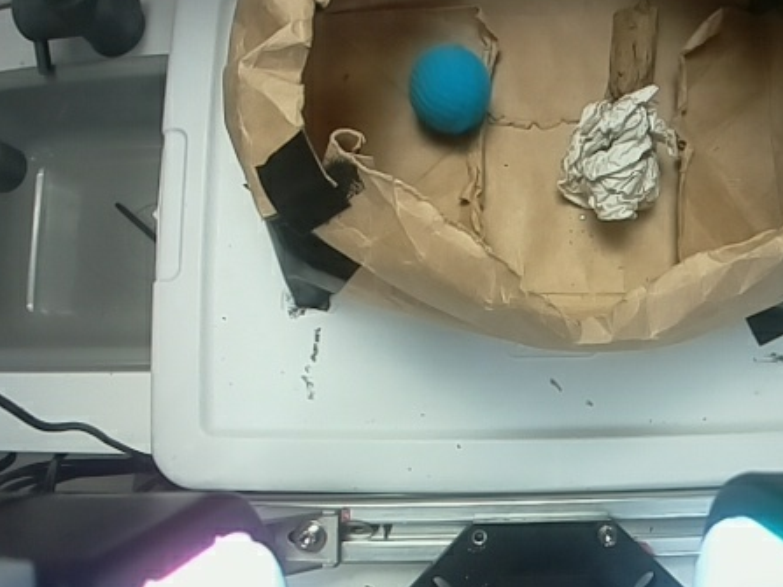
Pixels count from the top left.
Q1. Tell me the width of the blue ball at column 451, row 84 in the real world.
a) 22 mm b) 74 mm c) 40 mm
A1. c

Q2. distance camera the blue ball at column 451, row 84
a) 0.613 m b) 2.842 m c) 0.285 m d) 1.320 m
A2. c

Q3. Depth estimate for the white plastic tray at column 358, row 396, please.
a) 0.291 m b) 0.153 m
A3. a

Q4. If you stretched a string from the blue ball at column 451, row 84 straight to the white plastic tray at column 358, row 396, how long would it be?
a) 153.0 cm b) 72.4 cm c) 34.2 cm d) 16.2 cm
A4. d

